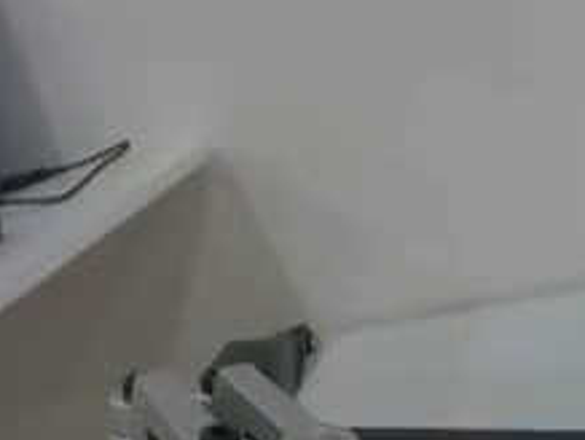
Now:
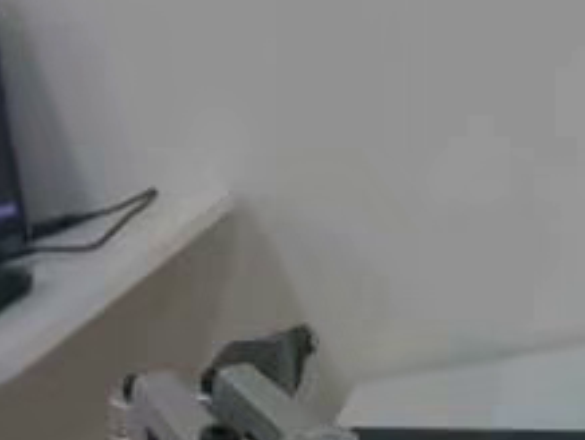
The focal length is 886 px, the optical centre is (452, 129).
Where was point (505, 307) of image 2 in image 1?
[480, 258]
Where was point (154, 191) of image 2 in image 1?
[126, 144]
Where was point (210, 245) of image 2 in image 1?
[183, 199]
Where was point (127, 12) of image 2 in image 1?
out of view
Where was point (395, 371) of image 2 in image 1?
[370, 323]
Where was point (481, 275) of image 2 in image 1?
[456, 226]
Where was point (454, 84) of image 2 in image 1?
[428, 34]
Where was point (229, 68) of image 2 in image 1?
[200, 19]
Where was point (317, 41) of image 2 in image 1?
out of view
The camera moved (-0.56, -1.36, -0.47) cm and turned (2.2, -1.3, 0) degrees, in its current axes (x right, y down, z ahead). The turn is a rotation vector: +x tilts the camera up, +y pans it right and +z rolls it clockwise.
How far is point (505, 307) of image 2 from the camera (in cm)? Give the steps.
Match in image 1: (480, 258)
Lens distortion: small
Without the rotation = (480, 258) rotated by (-2.2, 1.3, 0) degrees = (500, 293)
Shift in y = 293 − 307 = -14 px
Pixels from centre = 293 − 129 = 164 px
Depth = (focal length × move down − pixels from centre × move ahead) ÷ shift = (886 × (-1.36) − 164 × (-0.47)) ÷ (-14) = (-1204.96 − (-77.08)) ÷ (-14) = -1127.88 ÷ (-14) = 80.6 cm
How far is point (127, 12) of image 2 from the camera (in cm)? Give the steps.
Match in image 1: out of view, so can't triangulate
Depth by eye ≈ 81.7 cm
